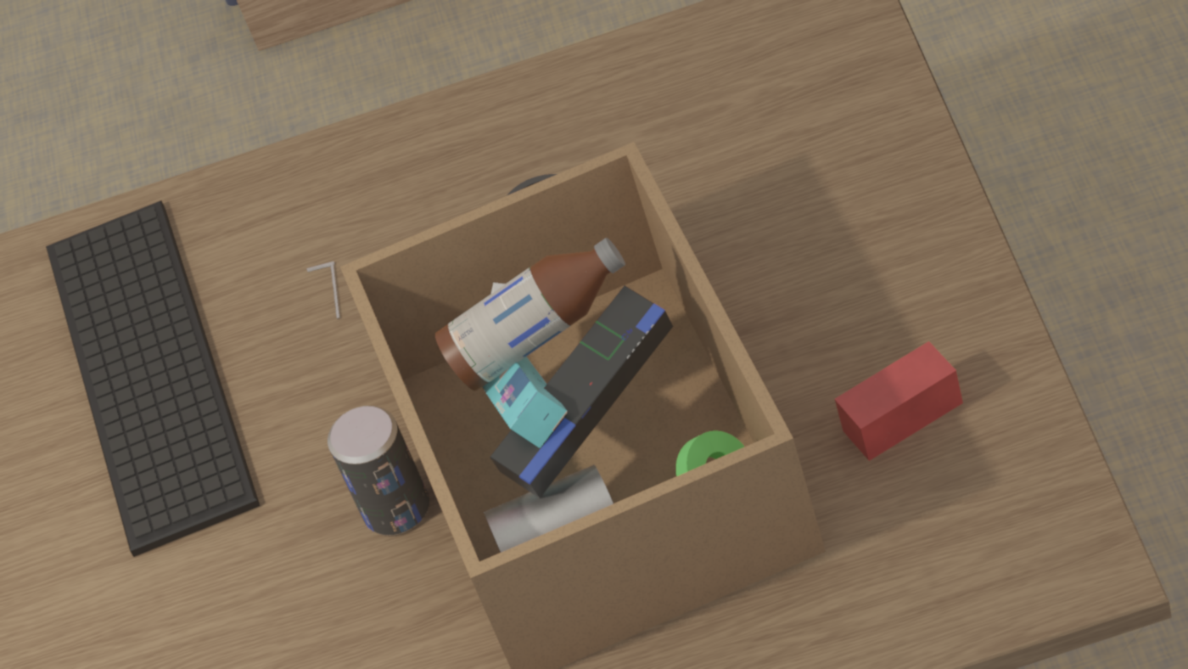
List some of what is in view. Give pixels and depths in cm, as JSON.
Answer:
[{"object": "can", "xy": [378, 470], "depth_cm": 278.2}, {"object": "block", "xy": [899, 401], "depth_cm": 276.5}]

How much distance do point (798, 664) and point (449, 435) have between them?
0.446m

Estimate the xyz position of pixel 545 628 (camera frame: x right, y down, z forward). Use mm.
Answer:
(-43, 258, 2677)

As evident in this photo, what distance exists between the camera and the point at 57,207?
420.3 centimetres

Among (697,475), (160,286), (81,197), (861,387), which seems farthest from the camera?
(81,197)

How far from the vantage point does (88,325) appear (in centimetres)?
309.7

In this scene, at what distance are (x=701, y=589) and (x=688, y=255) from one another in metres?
0.303

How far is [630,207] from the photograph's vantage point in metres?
2.917

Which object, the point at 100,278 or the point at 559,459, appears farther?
the point at 100,278

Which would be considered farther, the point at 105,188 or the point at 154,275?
the point at 105,188

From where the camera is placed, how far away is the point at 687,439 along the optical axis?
2.850m

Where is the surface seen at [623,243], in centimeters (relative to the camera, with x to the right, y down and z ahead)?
(2.8, -8.8, 294.7)

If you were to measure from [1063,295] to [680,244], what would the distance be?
1055 millimetres

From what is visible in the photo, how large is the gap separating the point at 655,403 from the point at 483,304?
0.225 metres

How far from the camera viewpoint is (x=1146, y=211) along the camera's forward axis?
376.6cm

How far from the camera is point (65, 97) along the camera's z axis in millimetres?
4341

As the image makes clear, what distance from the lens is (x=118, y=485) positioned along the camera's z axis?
2956mm

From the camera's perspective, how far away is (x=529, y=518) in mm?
2716
